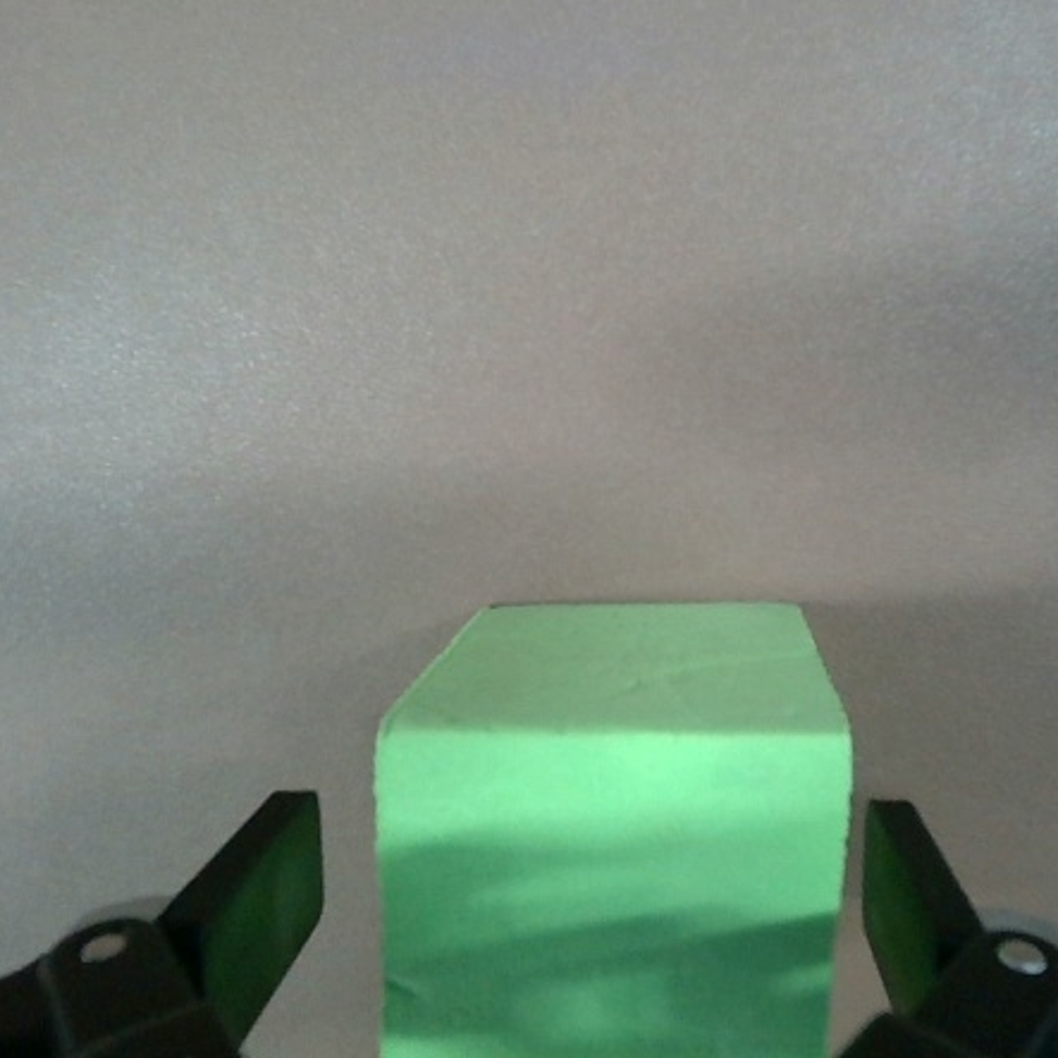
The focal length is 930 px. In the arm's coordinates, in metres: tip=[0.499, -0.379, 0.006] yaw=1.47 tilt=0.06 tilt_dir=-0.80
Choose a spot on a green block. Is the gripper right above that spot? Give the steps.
Green block: at (614, 782)
Going straight down, the gripper lands at: (594, 845)
Error right in the picture ≈ 0.009 m
Error up in the picture ≈ 0.034 m
Picture right, in the arm's axes = (cos(yaw), sin(yaw)) = (cos(1.47), sin(1.47)) = (0.101, 0.995)
Picture up, in the arm's axes = (-sin(yaw), cos(yaw)) = (-0.995, 0.101)
Move = error right × picture right + error up × picture up = 0.009 × (0.101, 0.995) + 0.034 × (-0.995, 0.101) = (-0.033, 0.012) m
New position = tip + move = (0.499, -0.379) + (-0.033, 0.012) = (0.466, -0.367) m
Distance to move = √((-0.033)² + 0.012²) = 0.035 m
Lined up (within 0.02 m)? 0.035 ≥ 0.02, so no
